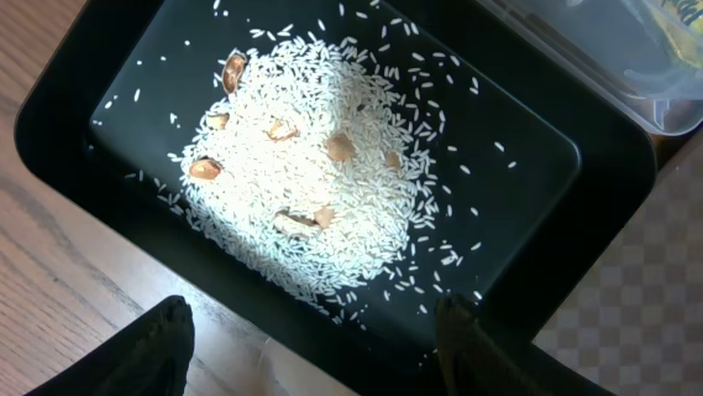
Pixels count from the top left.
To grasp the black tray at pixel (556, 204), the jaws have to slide right.
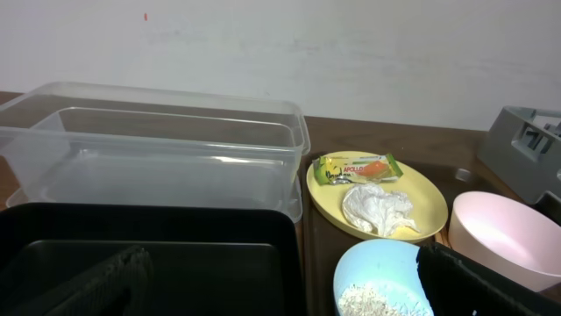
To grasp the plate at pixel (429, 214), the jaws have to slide right.
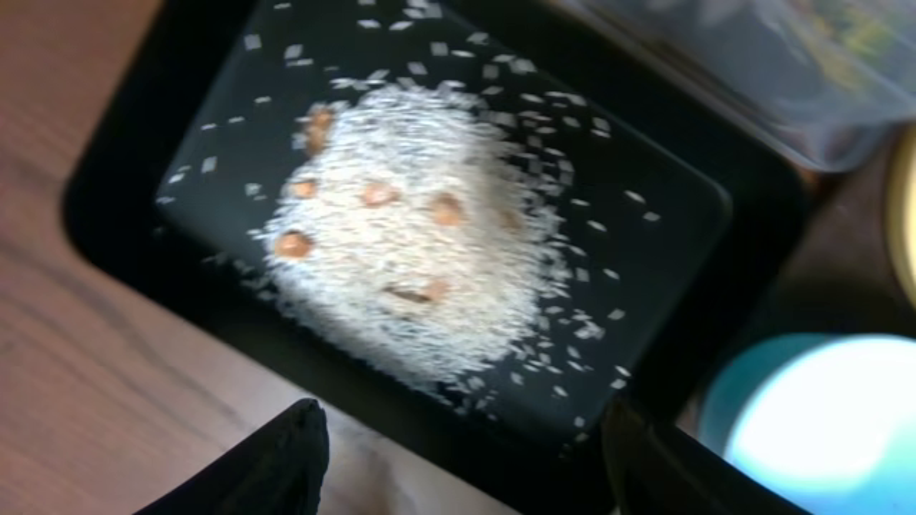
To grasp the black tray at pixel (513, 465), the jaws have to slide right.
